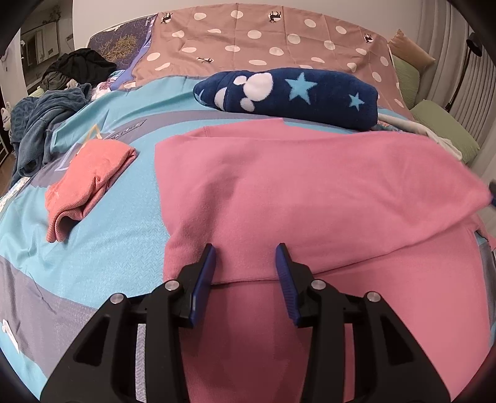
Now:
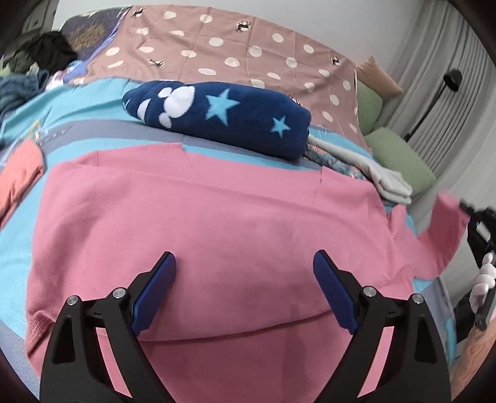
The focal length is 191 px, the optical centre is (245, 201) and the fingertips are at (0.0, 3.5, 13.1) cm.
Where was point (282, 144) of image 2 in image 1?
[359, 117]
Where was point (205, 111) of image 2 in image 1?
[287, 92]
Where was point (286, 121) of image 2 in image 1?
[360, 97]
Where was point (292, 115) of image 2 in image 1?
[363, 91]
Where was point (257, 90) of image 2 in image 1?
[327, 71]
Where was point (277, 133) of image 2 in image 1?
[355, 107]
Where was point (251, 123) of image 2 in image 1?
[330, 100]
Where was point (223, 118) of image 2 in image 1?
[305, 98]
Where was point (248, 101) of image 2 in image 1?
[324, 81]
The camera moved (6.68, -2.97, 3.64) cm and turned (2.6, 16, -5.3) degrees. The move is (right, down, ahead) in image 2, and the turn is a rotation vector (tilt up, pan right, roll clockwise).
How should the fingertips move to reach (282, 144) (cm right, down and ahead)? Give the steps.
Match in image 1: (359, 117)
Lens distortion: too large to triangulate
Depth ~ 25.4 cm
Right of the camera ~ 5.0 cm
Down from the camera ~ -7.9 cm
Offset = (right, down, depth) - fingertips = (5.0, -7.9, 25.4) - (0.0, 3.5, 13.1) = (5.0, -11.4, 12.3) cm
Between the fingers? no
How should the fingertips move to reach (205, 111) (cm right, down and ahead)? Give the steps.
Match in image 1: (287, 92)
Lens distortion: too large to triangulate
Depth ~ 26.2 cm
Right of the camera ~ -6.2 cm
Down from the camera ~ -13.7 cm
Offset = (right, down, depth) - fingertips = (-6.2, -13.7, 26.2) - (0.0, 3.5, 13.1) = (-6.2, -17.2, 13.1) cm
Between the fingers? no
